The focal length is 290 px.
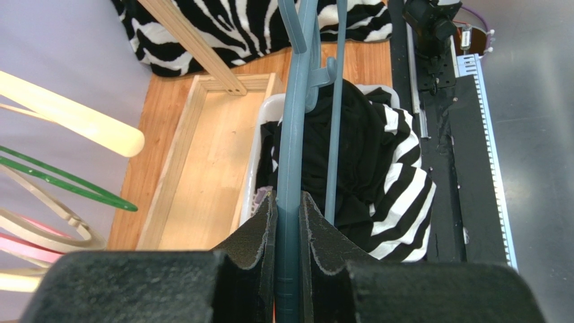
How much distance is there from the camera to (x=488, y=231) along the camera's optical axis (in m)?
0.471

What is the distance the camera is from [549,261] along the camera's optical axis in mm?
435

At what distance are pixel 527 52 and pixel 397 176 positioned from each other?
40.4cm

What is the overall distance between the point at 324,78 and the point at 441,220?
44.9cm

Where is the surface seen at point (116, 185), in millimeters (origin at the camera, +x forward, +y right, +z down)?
(769, -464, 57)

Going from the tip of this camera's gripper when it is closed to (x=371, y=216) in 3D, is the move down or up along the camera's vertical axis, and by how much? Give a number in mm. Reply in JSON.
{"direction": "down", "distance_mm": 55}

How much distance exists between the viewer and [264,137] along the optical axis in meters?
0.542

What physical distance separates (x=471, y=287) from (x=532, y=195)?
578 millimetres

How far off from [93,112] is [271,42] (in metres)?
0.566

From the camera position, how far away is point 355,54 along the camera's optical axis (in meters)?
0.680

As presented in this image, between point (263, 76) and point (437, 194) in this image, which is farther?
point (263, 76)

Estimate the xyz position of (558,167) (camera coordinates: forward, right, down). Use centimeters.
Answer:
(47.0, 43.7, 0.5)

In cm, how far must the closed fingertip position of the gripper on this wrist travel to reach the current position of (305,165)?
28.9

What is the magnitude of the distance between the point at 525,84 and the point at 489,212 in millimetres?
254

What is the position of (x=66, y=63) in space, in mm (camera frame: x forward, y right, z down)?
(660, -516, -231)

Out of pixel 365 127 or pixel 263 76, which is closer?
pixel 365 127

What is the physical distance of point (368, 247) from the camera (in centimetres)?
41.1

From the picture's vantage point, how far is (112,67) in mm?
772

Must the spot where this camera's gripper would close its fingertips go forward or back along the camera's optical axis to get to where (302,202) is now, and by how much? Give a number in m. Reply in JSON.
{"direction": "back", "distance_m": 0.023}

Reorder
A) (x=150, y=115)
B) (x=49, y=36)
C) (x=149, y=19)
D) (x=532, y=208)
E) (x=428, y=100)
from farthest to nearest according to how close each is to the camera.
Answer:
(x=150, y=115)
(x=149, y=19)
(x=49, y=36)
(x=428, y=100)
(x=532, y=208)

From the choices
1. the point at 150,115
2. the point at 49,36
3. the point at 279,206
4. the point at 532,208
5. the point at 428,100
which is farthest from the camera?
the point at 150,115

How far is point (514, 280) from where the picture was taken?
0.032 m

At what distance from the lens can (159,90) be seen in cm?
86.4

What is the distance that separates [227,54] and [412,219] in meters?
0.621

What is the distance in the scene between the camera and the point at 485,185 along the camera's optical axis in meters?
0.495

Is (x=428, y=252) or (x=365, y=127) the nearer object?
(x=365, y=127)

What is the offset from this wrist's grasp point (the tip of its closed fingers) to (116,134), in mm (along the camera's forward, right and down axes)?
(100, -149, -45)
